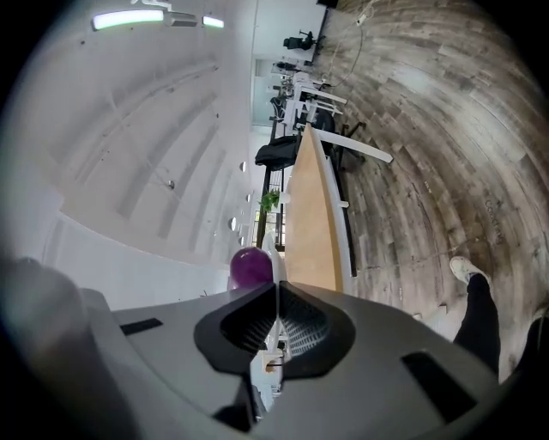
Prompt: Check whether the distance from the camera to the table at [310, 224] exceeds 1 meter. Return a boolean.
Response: False

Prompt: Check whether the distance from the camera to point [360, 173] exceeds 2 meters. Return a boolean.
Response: False

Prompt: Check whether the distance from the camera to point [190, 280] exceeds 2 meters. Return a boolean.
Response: True

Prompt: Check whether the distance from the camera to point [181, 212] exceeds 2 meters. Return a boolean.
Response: True

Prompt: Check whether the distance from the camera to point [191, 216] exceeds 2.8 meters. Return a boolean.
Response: True

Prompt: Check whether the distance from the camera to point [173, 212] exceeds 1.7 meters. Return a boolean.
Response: True

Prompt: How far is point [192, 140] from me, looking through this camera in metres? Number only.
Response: 3.40

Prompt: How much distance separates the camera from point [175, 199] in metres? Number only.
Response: 3.15

